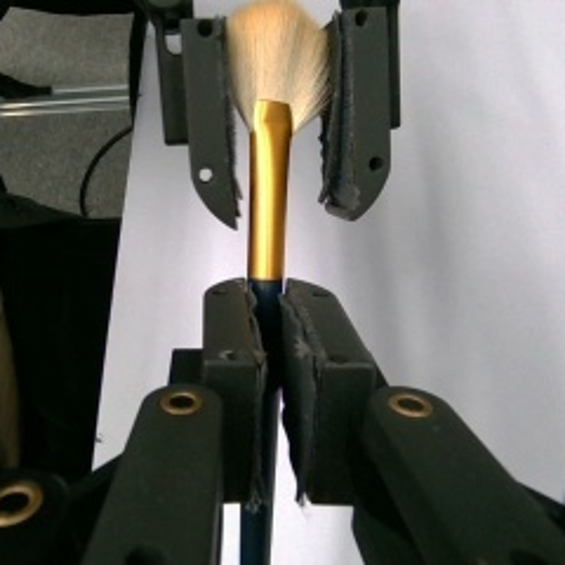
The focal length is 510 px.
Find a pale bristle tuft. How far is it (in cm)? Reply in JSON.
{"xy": [278, 41], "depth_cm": 8.9}
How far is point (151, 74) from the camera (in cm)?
31.3
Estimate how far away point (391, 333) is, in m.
0.22
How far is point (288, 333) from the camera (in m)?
0.09
